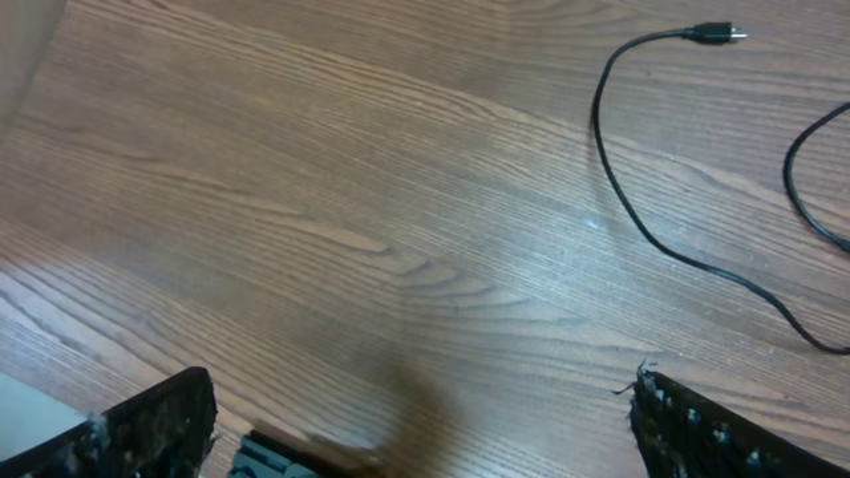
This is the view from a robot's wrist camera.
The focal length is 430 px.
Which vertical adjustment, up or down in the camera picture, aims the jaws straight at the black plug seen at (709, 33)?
up

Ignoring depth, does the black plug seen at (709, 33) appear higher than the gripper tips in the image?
yes

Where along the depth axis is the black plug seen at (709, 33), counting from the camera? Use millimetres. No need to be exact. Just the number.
379

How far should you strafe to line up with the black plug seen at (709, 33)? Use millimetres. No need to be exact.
right by 251

